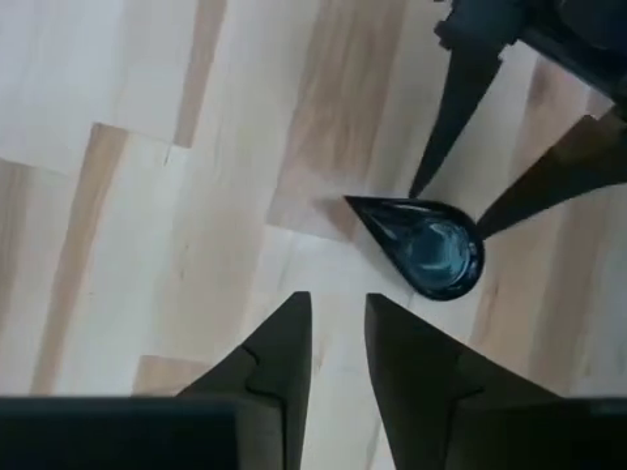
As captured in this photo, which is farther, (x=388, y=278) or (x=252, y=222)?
(x=388, y=278)

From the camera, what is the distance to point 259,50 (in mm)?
208

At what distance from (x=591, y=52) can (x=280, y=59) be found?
0.431ft

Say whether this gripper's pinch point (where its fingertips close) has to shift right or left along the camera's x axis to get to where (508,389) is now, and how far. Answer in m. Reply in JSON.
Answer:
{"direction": "right", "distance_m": 0.021}

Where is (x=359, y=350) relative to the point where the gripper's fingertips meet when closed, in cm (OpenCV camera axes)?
(1.8, 4.3, 12.1)

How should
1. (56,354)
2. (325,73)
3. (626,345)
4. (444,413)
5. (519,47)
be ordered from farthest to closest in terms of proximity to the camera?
(626,345) → (519,47) → (325,73) → (56,354) → (444,413)

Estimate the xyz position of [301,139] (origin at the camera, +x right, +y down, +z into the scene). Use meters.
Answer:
(-0.006, -0.049, 0.216)

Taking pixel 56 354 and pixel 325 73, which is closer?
pixel 56 354

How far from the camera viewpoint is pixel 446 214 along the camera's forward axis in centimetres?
21.6

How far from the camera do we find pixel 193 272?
0.203m

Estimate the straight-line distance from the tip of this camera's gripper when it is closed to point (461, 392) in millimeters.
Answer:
51

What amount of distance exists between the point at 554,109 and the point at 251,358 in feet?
0.870

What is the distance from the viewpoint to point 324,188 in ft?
0.725

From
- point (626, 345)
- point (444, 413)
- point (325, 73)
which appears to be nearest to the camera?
point (444, 413)

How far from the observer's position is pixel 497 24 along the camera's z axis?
0.513 ft

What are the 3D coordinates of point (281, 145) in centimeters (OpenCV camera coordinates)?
(-1.6, -4.5, 21.3)

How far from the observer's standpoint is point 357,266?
8.98 inches

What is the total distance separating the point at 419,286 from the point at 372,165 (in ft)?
0.223

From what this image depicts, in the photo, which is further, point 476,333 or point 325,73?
point 476,333

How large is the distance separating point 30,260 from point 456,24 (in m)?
0.200

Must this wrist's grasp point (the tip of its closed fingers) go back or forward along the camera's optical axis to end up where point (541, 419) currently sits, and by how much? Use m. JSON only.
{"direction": "back", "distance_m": 0.067}

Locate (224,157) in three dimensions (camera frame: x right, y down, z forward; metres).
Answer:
(-0.043, -0.038, 0.205)

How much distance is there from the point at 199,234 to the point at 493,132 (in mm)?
176

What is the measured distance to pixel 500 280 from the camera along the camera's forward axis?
256 millimetres

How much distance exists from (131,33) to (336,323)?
6.76 inches

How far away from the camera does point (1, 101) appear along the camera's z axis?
176 millimetres

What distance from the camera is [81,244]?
18.8cm
